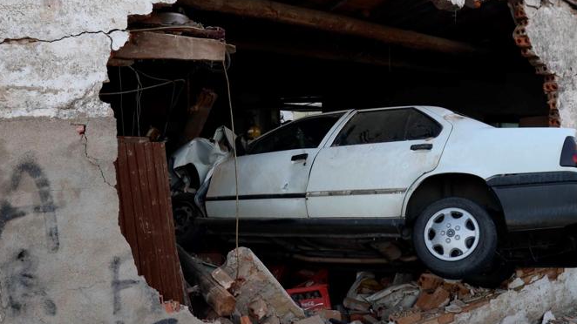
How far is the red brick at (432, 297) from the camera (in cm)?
485.9
